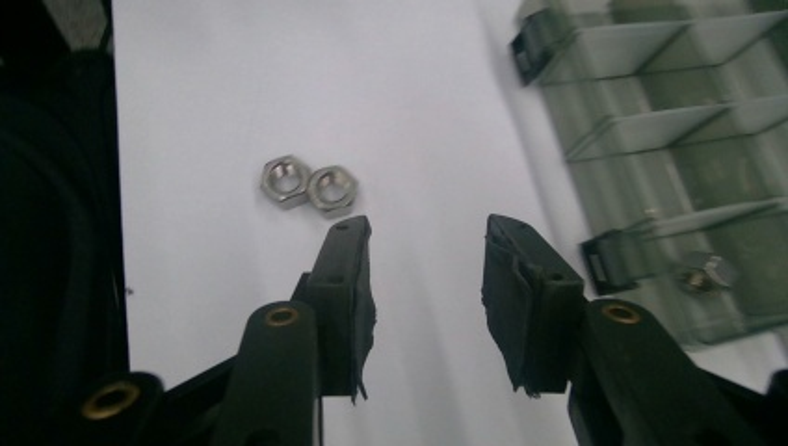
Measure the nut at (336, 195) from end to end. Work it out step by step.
True size: about 2.4 cm
Edges: (314, 172), (350, 209)
Apparent size = sqrt((350 - 314)^2 + (209 - 172)^2) = 52 px
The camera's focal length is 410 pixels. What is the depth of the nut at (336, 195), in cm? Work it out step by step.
Distance from the camera = focal length * true size / apparent size = 410 * 2.4 / 52 = 18.9 cm
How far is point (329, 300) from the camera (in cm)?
7.3
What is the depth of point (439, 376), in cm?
17.6
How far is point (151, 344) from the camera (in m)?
0.17
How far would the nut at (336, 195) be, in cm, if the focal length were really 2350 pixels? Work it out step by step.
Distance from the camera = focal length * true size / apparent size = 2350 * 2.4 / 52 = 108.5 cm
